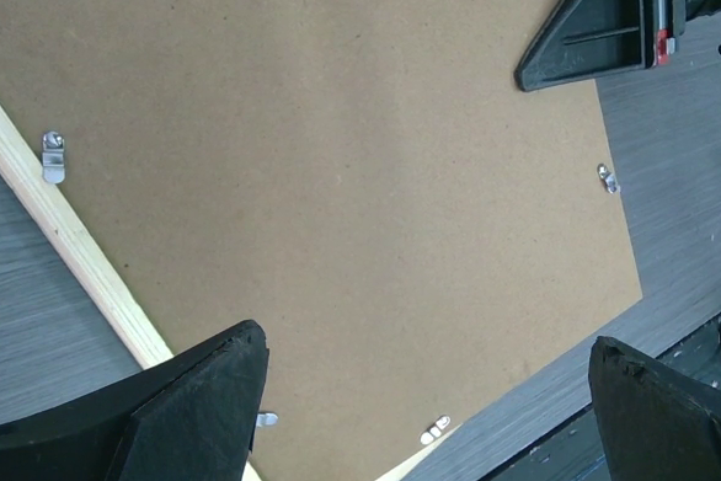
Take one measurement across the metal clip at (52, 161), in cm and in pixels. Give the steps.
Actual size: about 2.5 cm
Edges: (51, 131), (54, 183)
Apparent size = sqrt((54 - 51)^2 + (183 - 131)^2) = 52 px
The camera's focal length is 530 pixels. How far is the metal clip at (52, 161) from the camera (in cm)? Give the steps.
Distance from the camera = focal length * actual size / apparent size = 530 * 2.5 / 52 = 25.5 cm
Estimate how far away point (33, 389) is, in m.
0.26
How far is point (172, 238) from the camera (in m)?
0.28
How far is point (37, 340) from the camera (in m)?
0.26
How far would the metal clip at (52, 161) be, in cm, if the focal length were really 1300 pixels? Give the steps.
Distance from the camera = focal length * actual size / apparent size = 1300 * 2.5 / 52 = 62.5 cm
